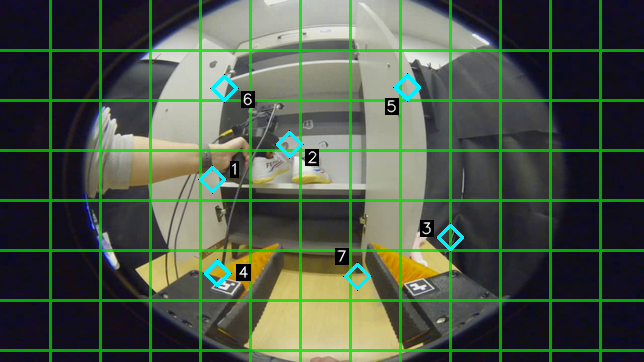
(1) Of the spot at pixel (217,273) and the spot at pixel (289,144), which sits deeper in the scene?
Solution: the spot at pixel (289,144)
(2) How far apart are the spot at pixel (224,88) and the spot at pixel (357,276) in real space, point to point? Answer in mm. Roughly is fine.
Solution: approx. 850 millimetres
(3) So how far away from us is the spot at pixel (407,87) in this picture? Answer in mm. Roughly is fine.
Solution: approx. 127 millimetres
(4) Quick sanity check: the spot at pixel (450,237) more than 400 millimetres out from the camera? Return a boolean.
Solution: true
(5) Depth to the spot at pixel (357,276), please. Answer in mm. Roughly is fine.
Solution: approx. 427 millimetres
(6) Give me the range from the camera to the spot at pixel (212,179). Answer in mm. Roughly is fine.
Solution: approx. 407 millimetres
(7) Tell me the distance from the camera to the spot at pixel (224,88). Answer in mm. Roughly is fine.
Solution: approx. 387 millimetres
